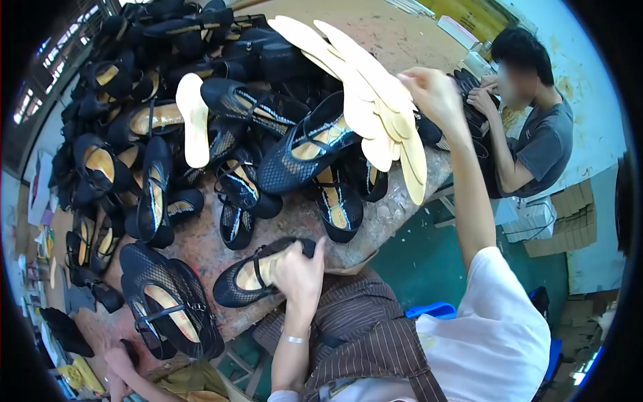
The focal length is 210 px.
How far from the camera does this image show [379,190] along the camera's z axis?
38.4 cm

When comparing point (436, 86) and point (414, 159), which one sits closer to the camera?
point (436, 86)

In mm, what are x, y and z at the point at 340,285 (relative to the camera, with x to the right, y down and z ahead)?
(55, 194, 463)

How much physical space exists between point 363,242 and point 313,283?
0.542ft

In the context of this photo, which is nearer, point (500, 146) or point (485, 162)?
point (500, 146)

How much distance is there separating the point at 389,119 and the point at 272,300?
418 mm

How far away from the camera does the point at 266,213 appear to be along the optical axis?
1.162 ft

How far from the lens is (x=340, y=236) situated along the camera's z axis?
39.2cm

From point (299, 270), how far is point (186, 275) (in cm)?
26.8

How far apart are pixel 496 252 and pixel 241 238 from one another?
1.486ft

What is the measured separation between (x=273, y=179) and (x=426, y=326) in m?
0.340

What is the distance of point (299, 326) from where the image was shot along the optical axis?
29.2cm

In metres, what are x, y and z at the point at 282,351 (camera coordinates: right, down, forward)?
(-0.061, 0.260, 0.292)

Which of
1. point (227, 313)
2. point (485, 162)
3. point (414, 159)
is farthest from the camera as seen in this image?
point (485, 162)

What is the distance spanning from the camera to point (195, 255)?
405mm

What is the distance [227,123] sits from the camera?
15.22 inches

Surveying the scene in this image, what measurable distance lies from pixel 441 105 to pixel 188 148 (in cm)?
44.0

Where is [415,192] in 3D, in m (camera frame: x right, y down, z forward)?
(0.151, -0.018, 0.294)

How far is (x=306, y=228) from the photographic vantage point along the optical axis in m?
0.431

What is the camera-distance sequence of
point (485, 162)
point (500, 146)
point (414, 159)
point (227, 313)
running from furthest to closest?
point (485, 162), point (500, 146), point (227, 313), point (414, 159)

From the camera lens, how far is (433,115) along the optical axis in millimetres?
220

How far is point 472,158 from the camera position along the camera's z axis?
212 millimetres

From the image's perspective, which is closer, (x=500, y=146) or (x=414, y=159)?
(x=414, y=159)
